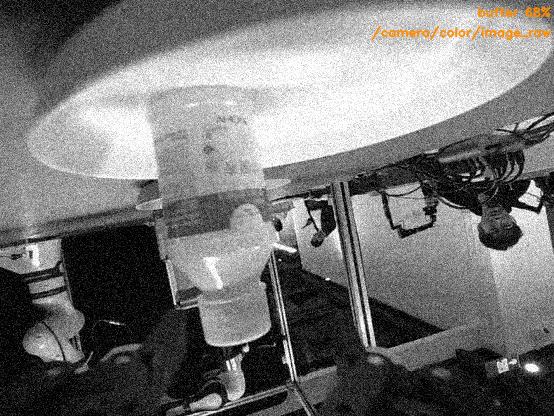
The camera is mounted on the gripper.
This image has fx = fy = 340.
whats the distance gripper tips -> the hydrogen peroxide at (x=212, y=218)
5.8 cm
